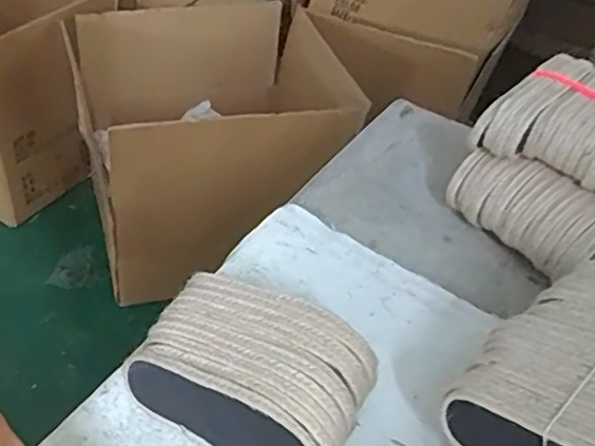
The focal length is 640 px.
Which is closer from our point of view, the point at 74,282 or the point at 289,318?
the point at 289,318

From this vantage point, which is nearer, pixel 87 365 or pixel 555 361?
pixel 555 361

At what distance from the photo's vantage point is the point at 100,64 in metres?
1.338

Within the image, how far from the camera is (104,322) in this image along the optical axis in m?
1.288

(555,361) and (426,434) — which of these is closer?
(555,361)

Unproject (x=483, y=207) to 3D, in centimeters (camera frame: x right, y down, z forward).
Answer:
(17.6, -1.4, 65.6)

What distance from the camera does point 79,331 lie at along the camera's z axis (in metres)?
1.258

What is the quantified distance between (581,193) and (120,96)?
99.4cm

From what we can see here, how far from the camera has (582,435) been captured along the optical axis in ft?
1.299

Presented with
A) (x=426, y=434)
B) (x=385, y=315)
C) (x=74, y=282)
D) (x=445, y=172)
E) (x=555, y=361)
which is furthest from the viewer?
(x=74, y=282)

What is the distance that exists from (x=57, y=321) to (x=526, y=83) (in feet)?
3.265

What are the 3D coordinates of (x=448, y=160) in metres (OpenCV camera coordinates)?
(0.168, -0.069, 0.768)

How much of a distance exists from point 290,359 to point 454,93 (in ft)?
3.142

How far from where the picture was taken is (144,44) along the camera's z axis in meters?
1.384

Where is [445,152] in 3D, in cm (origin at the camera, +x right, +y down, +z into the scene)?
(16.7, -8.0, 77.9)

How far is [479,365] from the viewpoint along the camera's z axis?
46.5 centimetres

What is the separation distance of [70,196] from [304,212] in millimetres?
1008

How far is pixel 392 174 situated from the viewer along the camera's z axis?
0.737 m

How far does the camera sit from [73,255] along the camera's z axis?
4.652 feet

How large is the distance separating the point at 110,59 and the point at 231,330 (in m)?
1.025

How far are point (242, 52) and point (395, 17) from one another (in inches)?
13.07

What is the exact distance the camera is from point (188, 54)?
1.424 meters

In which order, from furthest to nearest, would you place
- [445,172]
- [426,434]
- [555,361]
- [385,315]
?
[445,172] → [385,315] → [426,434] → [555,361]
